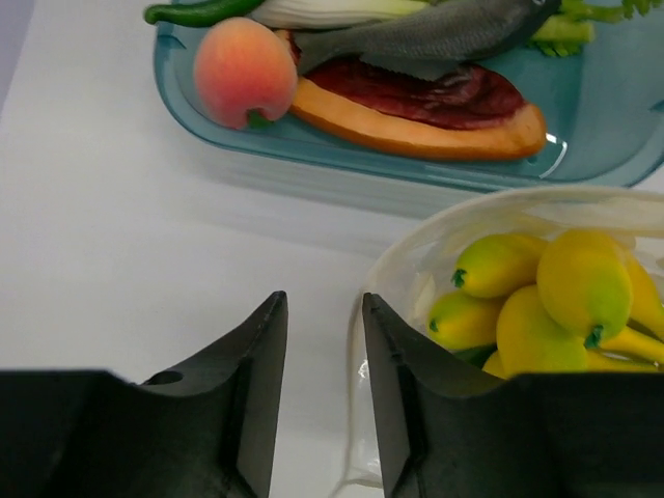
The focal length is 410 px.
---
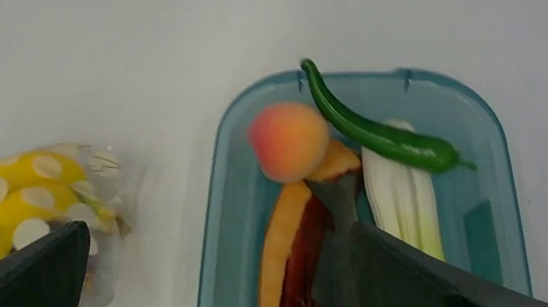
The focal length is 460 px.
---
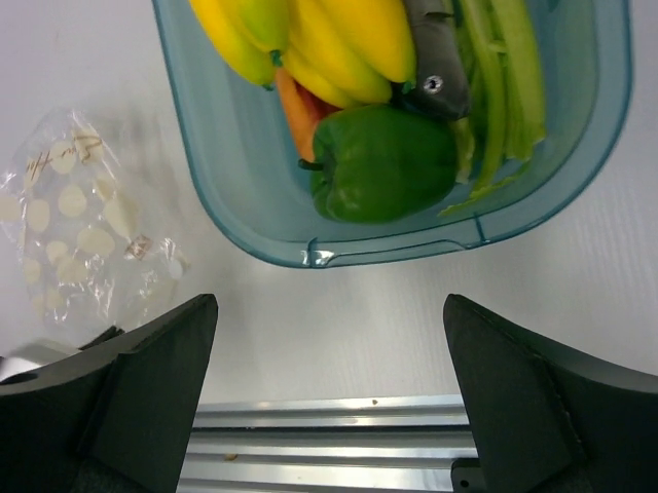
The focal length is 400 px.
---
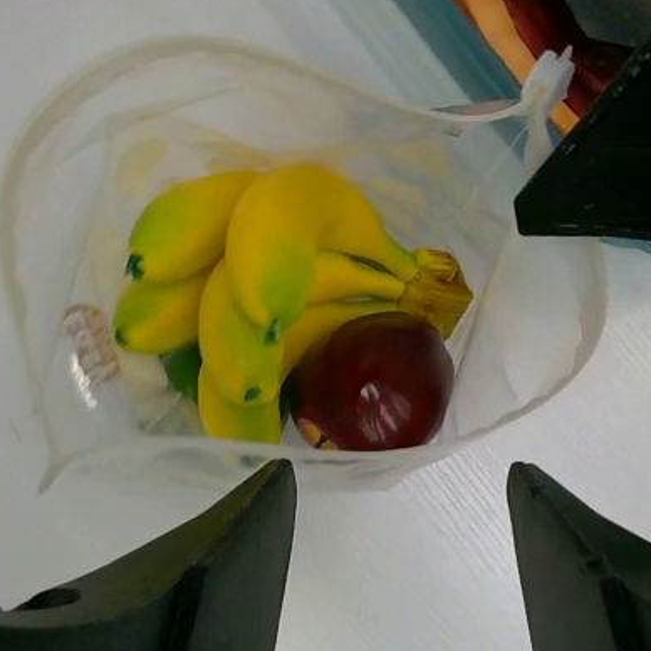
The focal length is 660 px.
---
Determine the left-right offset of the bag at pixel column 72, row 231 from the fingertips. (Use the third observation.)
left: 27.0 cm
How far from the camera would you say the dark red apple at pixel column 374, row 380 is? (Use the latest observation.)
30.9 cm
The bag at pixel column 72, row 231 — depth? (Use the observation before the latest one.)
41.7 cm
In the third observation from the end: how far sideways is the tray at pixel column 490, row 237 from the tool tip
right: 22.2 cm
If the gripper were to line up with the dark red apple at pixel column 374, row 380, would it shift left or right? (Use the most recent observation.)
left
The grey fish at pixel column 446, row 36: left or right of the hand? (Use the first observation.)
right
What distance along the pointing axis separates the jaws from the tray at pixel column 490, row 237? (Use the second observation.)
11.8 cm
